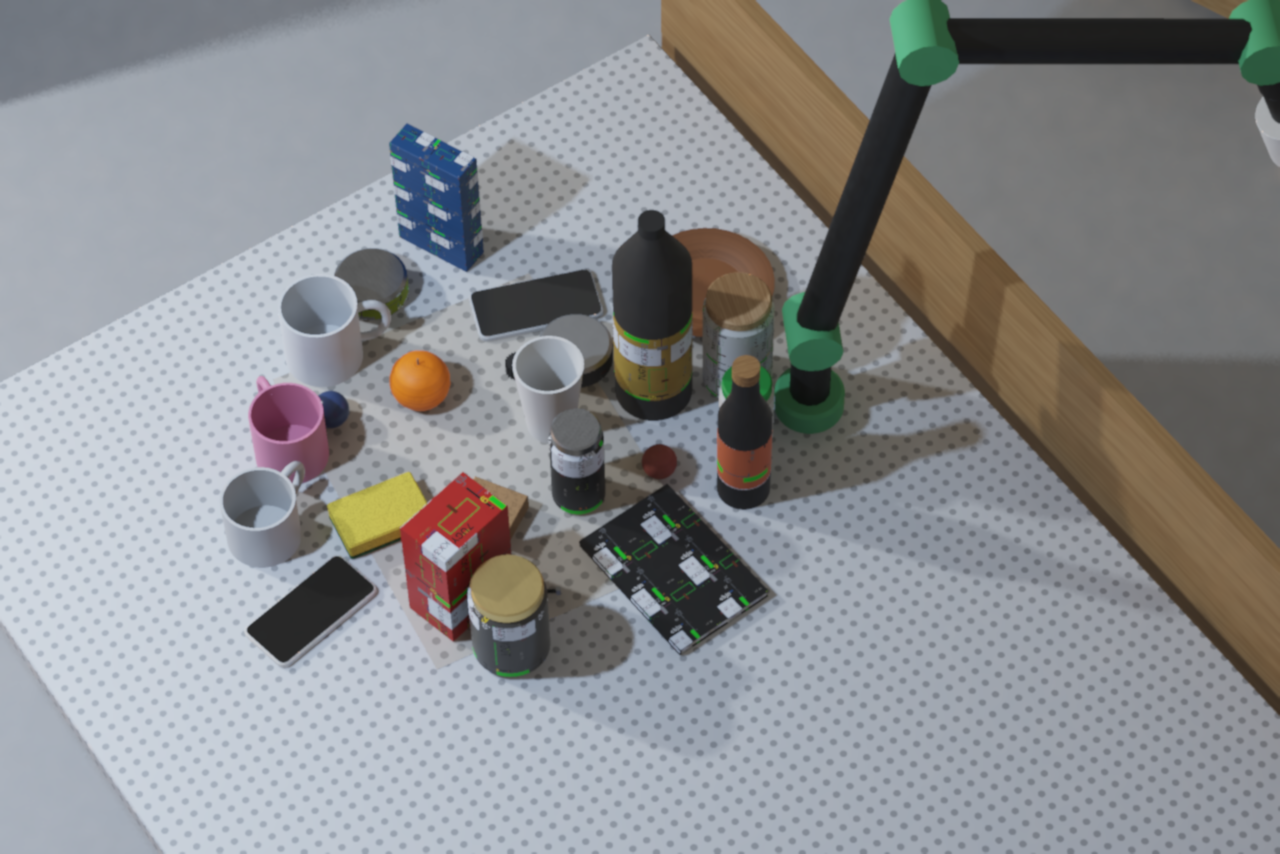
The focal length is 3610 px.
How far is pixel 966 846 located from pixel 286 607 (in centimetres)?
78.4

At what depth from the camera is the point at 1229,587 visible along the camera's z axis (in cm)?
386.7

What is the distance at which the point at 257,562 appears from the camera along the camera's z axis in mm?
3969

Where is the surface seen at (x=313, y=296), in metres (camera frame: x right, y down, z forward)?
(-0.372, -0.149, 4.115)

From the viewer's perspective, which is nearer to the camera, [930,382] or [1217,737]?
[1217,737]

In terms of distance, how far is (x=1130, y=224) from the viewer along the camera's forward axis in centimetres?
513.5

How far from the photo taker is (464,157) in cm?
408.1

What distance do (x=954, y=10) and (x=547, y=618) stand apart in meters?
1.817

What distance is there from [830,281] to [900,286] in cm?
35.8

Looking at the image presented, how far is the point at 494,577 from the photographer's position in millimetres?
3818

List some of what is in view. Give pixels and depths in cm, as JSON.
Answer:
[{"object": "jar", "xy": [736, 325], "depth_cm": 397.5}, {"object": "bottle", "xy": [744, 439], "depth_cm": 390.1}]

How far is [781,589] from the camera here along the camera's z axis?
395.4cm

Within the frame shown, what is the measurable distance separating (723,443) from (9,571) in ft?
2.625

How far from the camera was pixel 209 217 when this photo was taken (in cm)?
516.0

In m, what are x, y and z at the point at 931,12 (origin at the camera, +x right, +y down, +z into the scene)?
(0.289, -0.410, 3.573)

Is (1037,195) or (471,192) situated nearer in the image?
(471,192)

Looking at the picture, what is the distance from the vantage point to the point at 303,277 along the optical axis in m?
4.085
